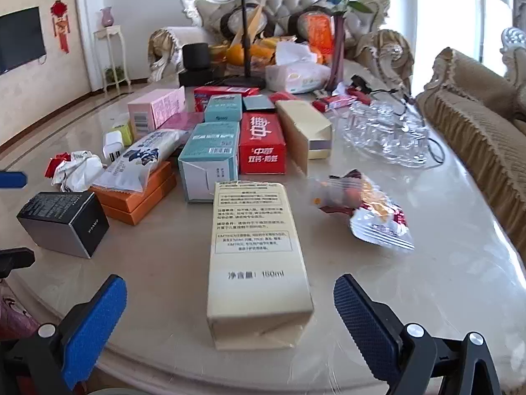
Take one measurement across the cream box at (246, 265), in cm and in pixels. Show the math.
Actual span: about 4.6 cm
Edges: (209, 264), (305, 268)
Apparent span = sqrt((305 - 209)^2 + (268 - 264)^2) = 96 px
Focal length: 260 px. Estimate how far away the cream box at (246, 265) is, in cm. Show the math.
Distance from the camera = focal length * actual span / apparent span = 260 * 4.6 / 96 = 12.5 cm
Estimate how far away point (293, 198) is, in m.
0.233
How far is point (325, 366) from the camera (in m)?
0.115
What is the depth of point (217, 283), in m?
0.110
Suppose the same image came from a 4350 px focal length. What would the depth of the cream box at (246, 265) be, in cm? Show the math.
Distance from the camera = focal length * actual span / apparent span = 4350 * 4.6 / 96 = 208.4 cm
